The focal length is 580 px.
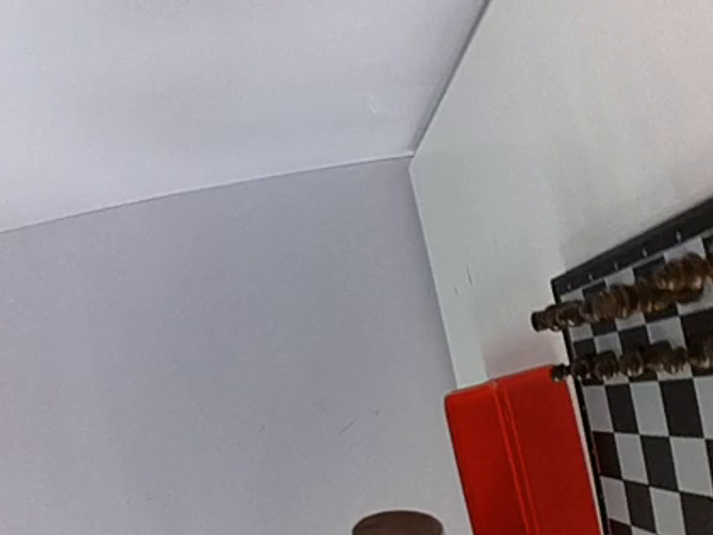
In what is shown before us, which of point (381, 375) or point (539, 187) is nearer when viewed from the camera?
point (539, 187)

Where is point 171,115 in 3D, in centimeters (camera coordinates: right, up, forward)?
(-19.8, 16.2, 59.0)

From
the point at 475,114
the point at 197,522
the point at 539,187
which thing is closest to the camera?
the point at 539,187

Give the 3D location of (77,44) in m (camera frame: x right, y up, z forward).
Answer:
(-0.236, 0.187, 0.428)

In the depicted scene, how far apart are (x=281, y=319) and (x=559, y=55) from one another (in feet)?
1.750

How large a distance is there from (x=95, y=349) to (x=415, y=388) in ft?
1.467

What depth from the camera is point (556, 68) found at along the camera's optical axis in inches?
14.14

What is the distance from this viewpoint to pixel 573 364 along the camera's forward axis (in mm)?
358

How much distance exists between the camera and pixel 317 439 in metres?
0.750

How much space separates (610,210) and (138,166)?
0.562m

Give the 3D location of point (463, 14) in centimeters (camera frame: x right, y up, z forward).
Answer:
(9.6, 23.8, 50.5)

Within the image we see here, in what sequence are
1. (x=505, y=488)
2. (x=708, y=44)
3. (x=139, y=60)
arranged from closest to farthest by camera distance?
(x=708, y=44) < (x=139, y=60) < (x=505, y=488)

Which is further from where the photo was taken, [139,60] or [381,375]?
[381,375]

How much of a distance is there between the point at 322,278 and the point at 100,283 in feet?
1.039

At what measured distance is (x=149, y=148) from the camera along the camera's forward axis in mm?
647

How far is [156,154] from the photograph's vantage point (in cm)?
67.2

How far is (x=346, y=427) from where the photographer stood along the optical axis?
0.756m

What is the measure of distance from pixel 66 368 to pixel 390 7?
0.624 m

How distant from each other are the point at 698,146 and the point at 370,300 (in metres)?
0.585

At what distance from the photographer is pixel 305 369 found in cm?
76.9

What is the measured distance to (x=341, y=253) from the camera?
80.9cm

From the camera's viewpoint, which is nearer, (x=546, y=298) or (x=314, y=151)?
(x=546, y=298)

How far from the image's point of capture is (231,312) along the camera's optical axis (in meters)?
0.779
